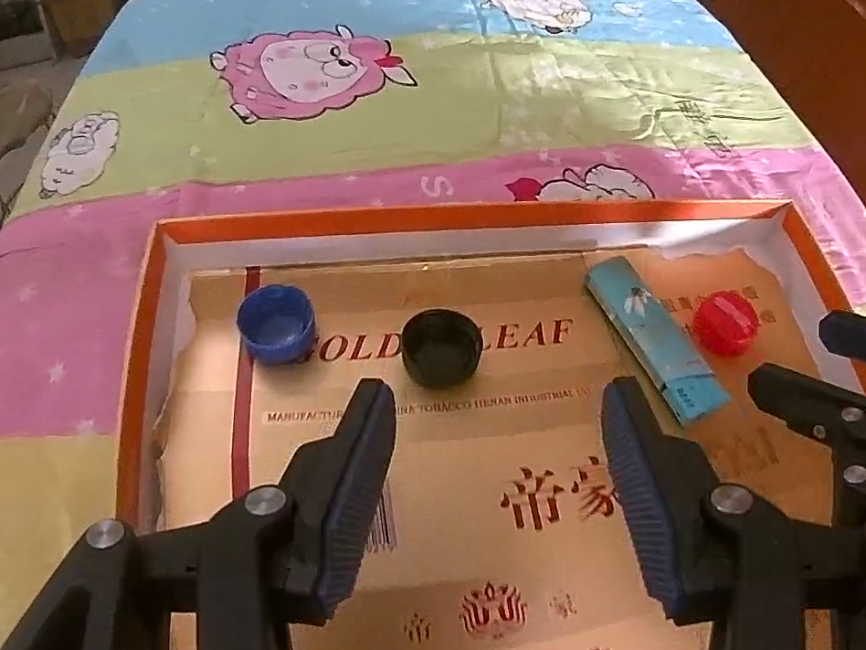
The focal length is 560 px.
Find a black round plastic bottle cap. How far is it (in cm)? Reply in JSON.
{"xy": [442, 346], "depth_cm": 20.8}
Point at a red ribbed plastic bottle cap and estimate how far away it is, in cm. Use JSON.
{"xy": [728, 324], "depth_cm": 23.3}
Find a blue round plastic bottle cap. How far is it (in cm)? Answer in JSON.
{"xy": [276, 326], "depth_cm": 20.1}
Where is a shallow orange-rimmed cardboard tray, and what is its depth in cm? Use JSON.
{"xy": [472, 217], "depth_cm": 23.1}
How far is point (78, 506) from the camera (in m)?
0.147
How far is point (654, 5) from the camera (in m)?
0.474
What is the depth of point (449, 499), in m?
0.176
